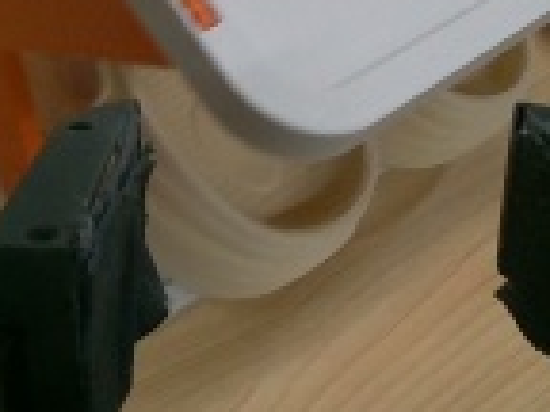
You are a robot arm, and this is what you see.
When you look at this picture and think about how far things are from the camera, which would you say is nearer, pixel column 467, row 226 or pixel column 116, row 352?
pixel column 116, row 352
When you look at this picture and think about how far things are from the camera, which would you say is nearer, pixel column 502, row 326 or pixel column 525, row 181?
pixel column 525, row 181
When you look at this picture and think about how far things are from the camera, which would you say is nearer, pixel column 261, row 268 or pixel column 74, row 200?
pixel column 74, row 200
Estimate the distance between the camera and pixel column 105, row 177. A rough figure will do.
approx. 9 centimetres
